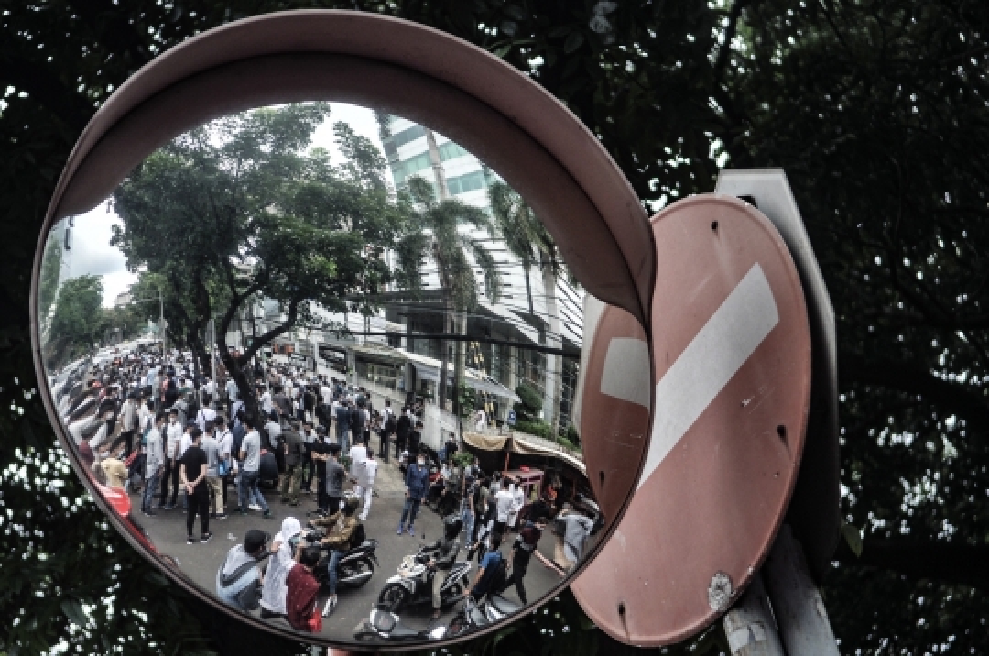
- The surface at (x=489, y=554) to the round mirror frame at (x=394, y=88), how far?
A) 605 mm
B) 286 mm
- A)
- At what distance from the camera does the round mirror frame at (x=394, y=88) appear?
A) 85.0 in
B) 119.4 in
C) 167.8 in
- A)
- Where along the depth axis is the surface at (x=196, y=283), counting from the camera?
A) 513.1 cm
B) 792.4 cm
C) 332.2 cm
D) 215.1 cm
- D)
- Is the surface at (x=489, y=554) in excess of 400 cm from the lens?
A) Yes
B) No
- B)
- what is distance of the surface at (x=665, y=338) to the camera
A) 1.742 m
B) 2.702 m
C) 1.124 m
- B)
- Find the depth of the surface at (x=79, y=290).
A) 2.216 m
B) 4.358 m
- A)
